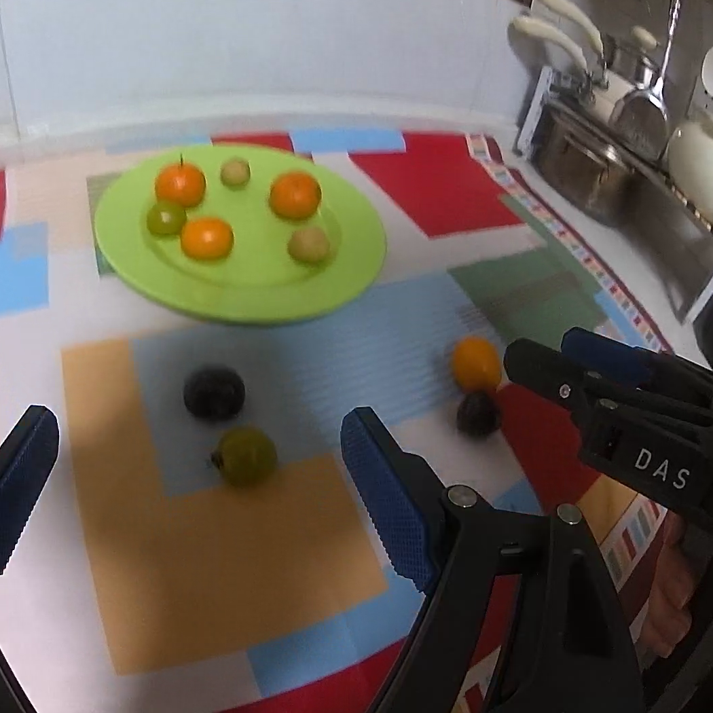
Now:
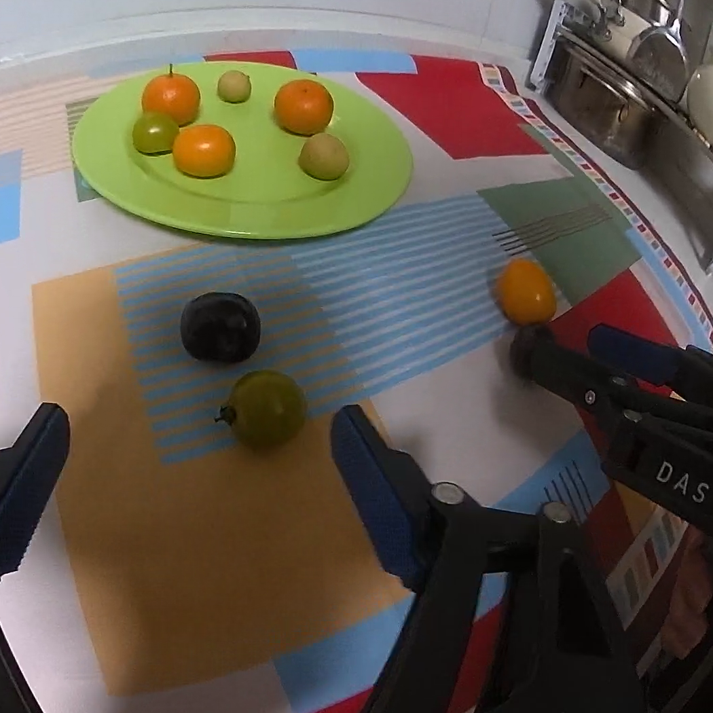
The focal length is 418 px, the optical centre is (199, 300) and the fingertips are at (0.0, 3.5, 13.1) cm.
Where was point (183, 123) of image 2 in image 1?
[190, 208]
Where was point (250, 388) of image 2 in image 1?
[234, 441]
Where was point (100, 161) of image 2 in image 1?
[118, 241]
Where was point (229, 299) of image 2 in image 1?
[222, 371]
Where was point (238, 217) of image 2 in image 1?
[232, 300]
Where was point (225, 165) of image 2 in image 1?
[225, 252]
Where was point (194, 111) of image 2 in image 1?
[200, 198]
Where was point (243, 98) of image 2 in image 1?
[243, 182]
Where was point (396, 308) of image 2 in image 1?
[361, 378]
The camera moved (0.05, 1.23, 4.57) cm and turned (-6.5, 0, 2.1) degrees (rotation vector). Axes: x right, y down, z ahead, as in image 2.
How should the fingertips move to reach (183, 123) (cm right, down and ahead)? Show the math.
Same point in image 1: (190, 208)
Lens distortion: too large to triangulate
Estimated depth ≈ 26.4 cm
Right of the camera ≈ -1.1 cm
Down from the camera ≈ -11.9 cm
From the fingertips = (right, down, depth) - fingertips = (-1.1, -11.9, 26.4) - (0.0, 3.5, 13.1) = (-1.1, -15.4, 13.3) cm
Would the fingertips close on that exact spot? no
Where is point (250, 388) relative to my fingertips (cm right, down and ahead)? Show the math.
Same point in image 1: (234, 441)
Lens distortion: too large to triangulate
Estimated depth ≈ 13.6 cm
Right of the camera = (x - centre x) × depth / focal length = (250 - 199) × 13.6 / 418 = 1.7 cm
Down from the camera = (y - centre y) × depth / focal length = (388 - 300) × 13.6 / 418 = 2.9 cm
From the fingertips = (right, down, depth) - fingertips = (1.7, 2.9, 13.6) - (0.0, 3.5, 13.1) = (1.7, -0.6, 0.5) cm
Would the fingertips close on that exact spot? maybe
